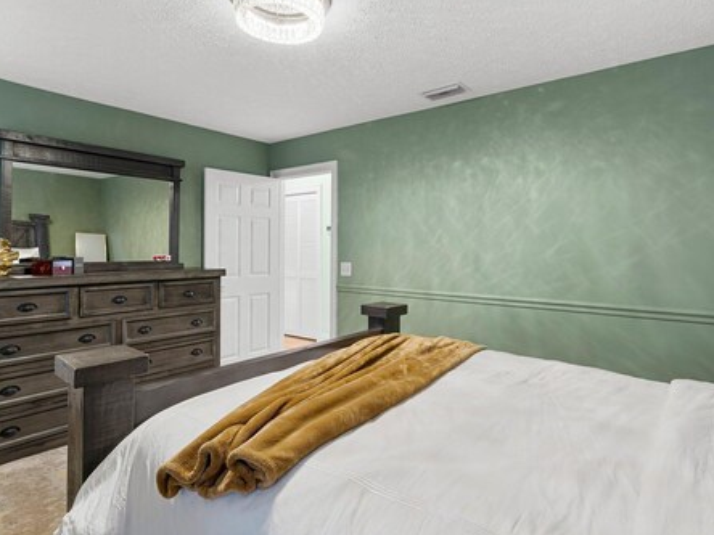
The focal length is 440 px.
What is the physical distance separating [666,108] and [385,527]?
2766 mm

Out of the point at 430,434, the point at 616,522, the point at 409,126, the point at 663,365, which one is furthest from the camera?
the point at 409,126

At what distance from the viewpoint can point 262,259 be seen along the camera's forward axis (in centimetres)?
462

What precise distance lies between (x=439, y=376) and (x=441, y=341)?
0.37 m

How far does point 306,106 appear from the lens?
355 centimetres

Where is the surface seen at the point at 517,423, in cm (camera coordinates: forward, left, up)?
(136, -49, -48)

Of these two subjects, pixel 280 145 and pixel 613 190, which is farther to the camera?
pixel 280 145

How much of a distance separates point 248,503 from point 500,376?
3.67ft

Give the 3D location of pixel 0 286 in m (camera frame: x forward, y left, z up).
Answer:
(2.73, 2.05, -0.10)

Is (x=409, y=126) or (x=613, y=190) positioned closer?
(x=613, y=190)

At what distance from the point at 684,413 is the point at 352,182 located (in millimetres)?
3207

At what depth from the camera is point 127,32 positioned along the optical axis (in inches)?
93.5

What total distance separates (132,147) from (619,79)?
3676 mm

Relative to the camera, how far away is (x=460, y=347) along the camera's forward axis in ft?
6.97

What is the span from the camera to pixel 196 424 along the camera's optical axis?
1359 mm

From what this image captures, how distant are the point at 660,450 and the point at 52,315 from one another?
10.6 feet

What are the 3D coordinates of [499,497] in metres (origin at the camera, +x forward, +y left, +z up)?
(0.96, -0.31, -0.49)

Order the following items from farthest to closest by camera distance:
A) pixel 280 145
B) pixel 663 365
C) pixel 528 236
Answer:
pixel 280 145, pixel 528 236, pixel 663 365

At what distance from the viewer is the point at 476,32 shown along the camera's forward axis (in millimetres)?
2263

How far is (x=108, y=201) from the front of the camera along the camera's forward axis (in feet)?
11.8

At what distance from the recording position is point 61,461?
9.24ft

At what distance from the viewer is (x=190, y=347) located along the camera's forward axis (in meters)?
3.64

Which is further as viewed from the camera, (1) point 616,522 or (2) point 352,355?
(2) point 352,355
